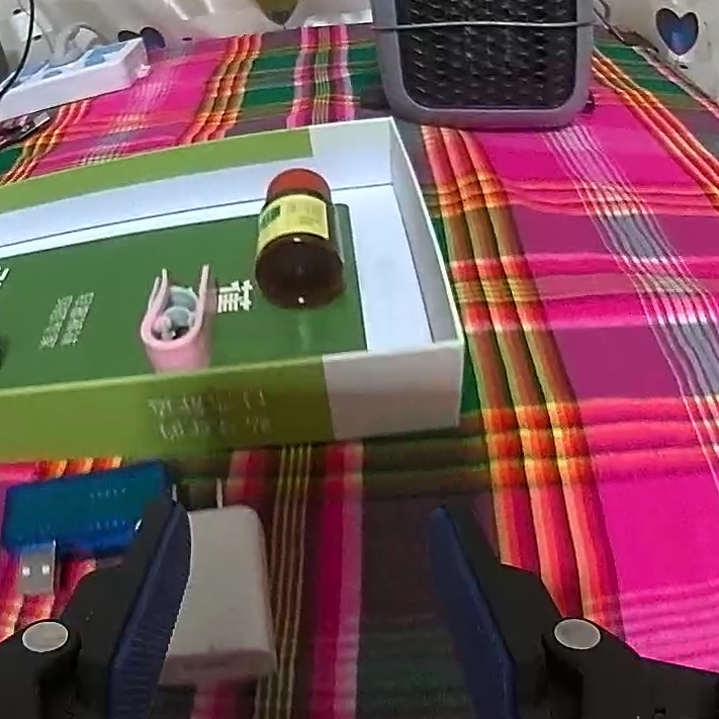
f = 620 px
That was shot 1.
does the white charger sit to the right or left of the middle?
left
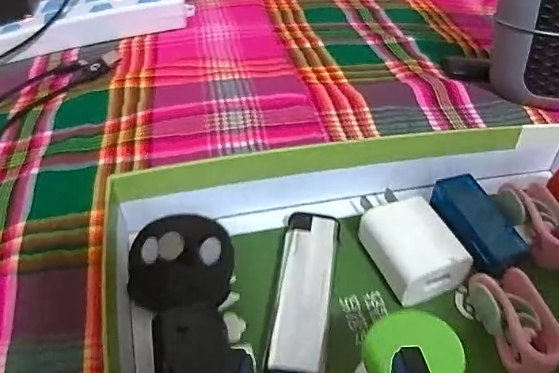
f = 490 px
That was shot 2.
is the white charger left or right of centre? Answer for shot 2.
right
